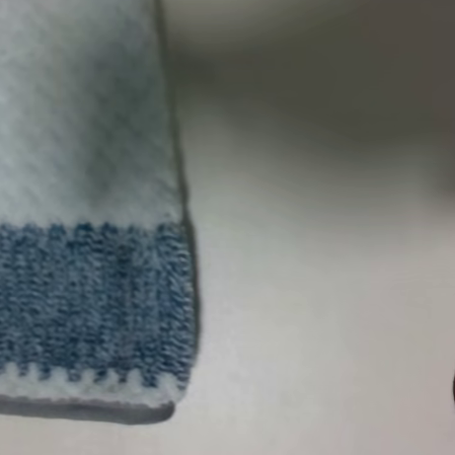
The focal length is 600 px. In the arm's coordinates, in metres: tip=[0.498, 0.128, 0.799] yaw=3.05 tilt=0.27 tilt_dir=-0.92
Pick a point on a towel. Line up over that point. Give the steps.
Towel: pixel (25, 232)
Spot straight below the gripper: (231, 280)
Gap right in the picture ≈ -0.061 m
Gap up in the picture ≈ 0.016 m
Picture right, in the arm's axes = (cos(yaw), sin(yaw)) = (cos(3.05), sin(3.05)) = (-0.996, 0.091)
Picture up, in the arm's axes = (-sin(yaw), cos(yaw)) = (-0.091, -0.996)
Move = gap right · picture right + gap up · picture up = -0.061 · (-0.996, 0.091) + 0.016 · (-0.091, -0.996) = (0.059, -0.021) m
Goal = tip + move = (0.498, 0.128) + (0.059, -0.021) = (0.557, 0.107) m
Length of the move = √(0.059² + (-0.021)²) = 0.063 m
Lined up before moving (within 0.02 m)? 0.063 ≥ 0.02, so no
